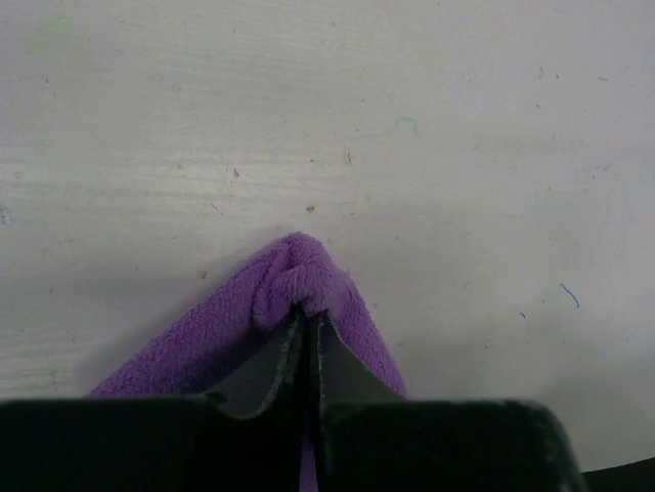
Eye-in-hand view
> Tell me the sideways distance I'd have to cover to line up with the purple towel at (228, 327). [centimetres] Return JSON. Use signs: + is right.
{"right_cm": -2.9}
